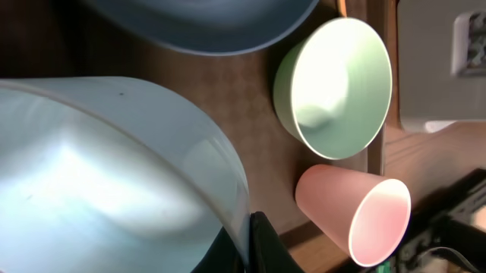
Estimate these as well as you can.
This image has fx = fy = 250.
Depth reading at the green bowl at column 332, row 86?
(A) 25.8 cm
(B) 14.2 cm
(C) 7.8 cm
(A)

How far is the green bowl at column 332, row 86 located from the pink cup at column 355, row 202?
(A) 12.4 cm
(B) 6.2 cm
(A)

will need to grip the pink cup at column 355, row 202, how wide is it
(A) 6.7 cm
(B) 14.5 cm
(A)

